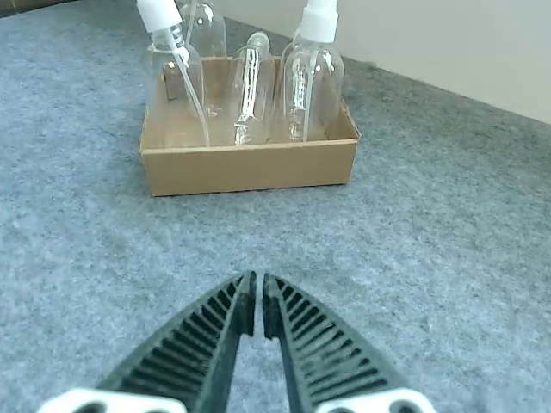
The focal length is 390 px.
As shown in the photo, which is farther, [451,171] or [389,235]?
[451,171]

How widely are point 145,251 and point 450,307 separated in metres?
0.19

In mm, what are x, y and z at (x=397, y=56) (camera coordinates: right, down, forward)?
(130, -174, 450)

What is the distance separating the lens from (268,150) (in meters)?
0.27

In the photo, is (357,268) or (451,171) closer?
(357,268)

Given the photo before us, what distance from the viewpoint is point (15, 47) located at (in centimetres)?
46.4

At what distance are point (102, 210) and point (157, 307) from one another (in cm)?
9.4

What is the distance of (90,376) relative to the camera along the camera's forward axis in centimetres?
19.2

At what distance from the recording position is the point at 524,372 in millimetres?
204

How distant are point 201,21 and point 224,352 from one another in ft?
0.95

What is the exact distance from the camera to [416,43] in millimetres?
430

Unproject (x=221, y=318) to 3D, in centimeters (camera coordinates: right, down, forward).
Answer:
(-1.7, 3.0, 10.3)

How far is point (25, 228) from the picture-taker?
0.26 meters

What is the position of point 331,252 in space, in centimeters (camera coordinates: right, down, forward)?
(3.1, 3.0, 25.7)

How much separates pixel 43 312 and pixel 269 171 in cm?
16.3

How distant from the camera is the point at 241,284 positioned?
0.12 m

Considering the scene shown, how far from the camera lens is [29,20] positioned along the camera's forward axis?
0.53 metres

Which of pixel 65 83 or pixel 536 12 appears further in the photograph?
pixel 65 83

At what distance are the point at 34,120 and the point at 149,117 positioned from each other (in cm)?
13.6

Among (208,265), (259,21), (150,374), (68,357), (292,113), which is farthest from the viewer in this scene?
(259,21)

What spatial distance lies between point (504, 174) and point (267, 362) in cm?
25.5

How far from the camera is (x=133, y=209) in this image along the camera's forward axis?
27.6 centimetres

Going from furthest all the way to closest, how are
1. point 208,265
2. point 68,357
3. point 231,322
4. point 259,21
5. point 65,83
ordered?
point 259,21
point 65,83
point 208,265
point 68,357
point 231,322
